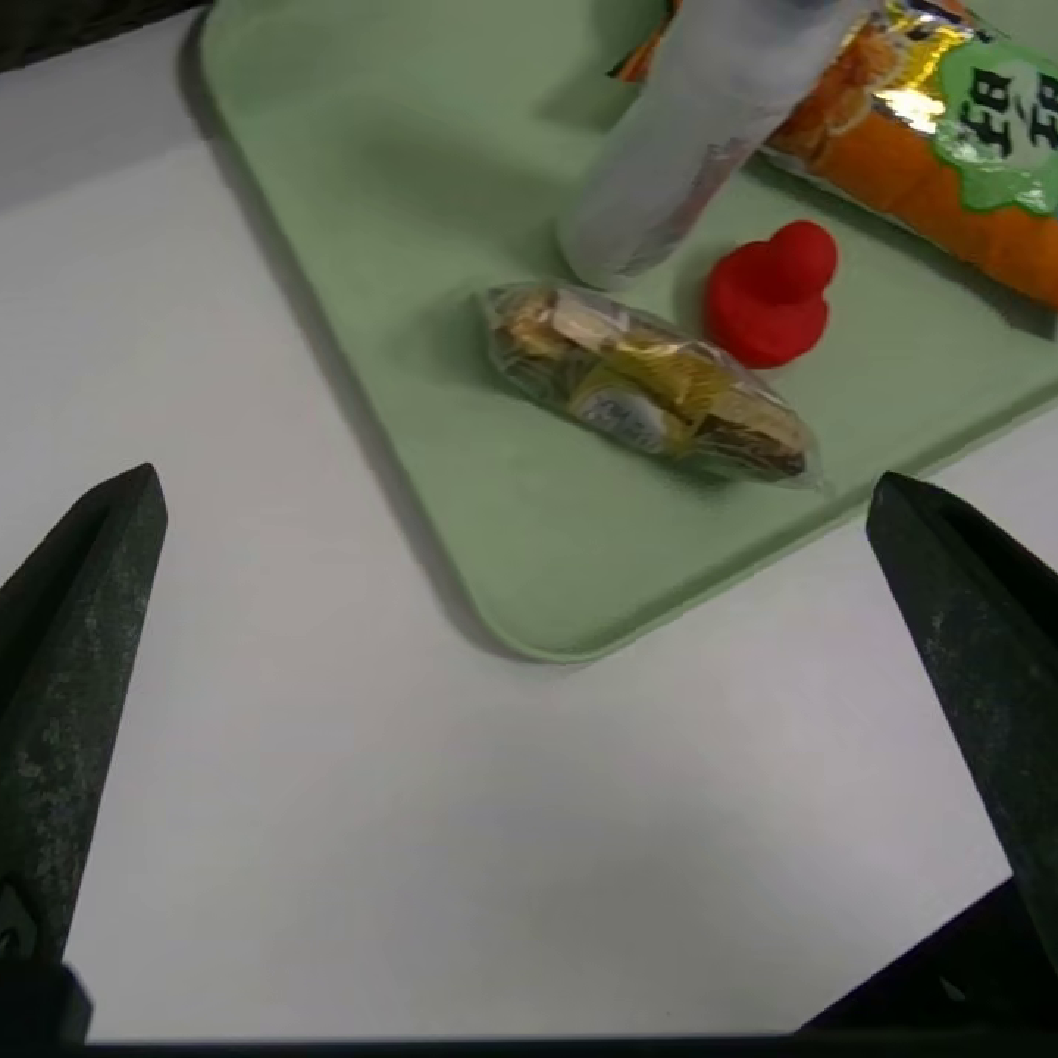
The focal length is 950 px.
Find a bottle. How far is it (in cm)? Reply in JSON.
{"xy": [745, 53], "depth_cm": 23.0}
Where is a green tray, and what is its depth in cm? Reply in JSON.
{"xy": [419, 112], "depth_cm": 35.2}
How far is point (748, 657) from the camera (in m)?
0.334
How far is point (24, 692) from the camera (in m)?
0.083
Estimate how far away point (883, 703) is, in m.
0.339
